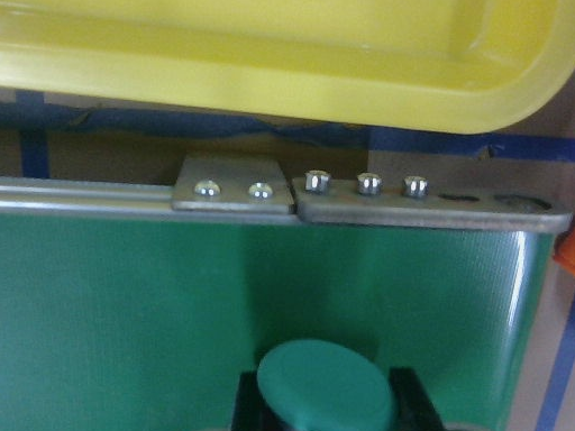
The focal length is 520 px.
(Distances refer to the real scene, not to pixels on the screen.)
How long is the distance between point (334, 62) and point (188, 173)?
64 millimetres

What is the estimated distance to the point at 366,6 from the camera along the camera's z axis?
18.7cm

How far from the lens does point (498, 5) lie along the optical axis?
7.31 inches

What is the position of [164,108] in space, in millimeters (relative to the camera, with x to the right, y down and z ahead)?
(-46, -40, 195)

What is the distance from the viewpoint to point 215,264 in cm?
14.5

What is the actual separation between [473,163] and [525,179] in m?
0.024

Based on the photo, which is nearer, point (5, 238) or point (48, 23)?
point (5, 238)

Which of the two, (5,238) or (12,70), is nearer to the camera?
(5,238)

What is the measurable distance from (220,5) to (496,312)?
0.137 m

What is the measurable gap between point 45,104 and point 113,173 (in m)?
0.034

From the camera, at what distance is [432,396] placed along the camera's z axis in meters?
0.166

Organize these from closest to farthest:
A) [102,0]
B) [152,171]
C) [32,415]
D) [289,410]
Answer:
[289,410] < [32,415] < [102,0] < [152,171]

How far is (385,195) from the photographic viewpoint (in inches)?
5.88

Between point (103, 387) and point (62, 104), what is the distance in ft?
0.338

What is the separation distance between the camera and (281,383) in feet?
0.439

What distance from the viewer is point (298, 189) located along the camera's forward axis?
0.489 feet

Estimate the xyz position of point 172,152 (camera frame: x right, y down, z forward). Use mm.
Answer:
(-44, -24, 201)

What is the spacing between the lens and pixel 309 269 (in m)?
0.147

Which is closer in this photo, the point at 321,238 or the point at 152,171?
the point at 321,238

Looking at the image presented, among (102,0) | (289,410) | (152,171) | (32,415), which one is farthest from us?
(152,171)

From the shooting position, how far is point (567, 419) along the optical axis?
0.261m

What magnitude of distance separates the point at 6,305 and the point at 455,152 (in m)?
0.167

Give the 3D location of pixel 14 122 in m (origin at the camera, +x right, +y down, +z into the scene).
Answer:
(-0.101, -0.034, 0.193)
